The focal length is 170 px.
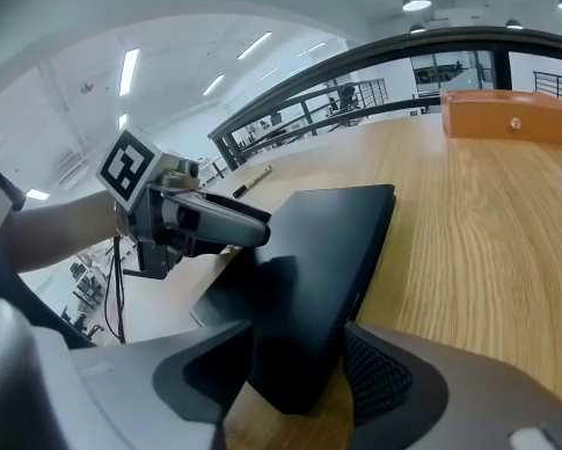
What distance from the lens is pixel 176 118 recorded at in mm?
4991

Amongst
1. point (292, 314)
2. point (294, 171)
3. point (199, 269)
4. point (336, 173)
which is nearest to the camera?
point (292, 314)

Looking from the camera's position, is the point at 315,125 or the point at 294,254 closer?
the point at 294,254

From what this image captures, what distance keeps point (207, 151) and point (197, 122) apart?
108.3 cm

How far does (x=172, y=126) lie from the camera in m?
5.004

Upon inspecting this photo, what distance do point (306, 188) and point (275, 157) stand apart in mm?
408

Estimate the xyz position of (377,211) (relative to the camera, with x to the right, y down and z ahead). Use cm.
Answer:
(8.9, -1.3, 14.8)

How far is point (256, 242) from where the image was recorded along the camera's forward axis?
161 millimetres

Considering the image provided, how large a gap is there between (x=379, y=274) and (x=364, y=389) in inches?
3.30

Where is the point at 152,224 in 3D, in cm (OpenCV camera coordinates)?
(-12.7, -0.2, 15.5)

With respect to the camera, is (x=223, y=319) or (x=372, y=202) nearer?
(x=223, y=319)

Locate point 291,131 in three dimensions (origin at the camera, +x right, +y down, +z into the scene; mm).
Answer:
(47, -487, 862)

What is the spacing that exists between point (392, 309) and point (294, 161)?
0.445 metres

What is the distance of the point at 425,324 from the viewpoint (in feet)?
0.245

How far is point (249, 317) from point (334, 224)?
9.8 cm

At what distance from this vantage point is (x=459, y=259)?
0.089 metres

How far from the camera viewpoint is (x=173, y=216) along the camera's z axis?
160 millimetres

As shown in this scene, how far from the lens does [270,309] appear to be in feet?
0.381

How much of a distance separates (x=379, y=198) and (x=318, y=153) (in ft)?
1.068

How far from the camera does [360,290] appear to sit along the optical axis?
10.7cm

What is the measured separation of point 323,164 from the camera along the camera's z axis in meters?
0.361

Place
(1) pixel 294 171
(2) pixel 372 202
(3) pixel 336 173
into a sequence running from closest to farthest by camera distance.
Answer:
(2) pixel 372 202 → (3) pixel 336 173 → (1) pixel 294 171

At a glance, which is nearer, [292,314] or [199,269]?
[292,314]
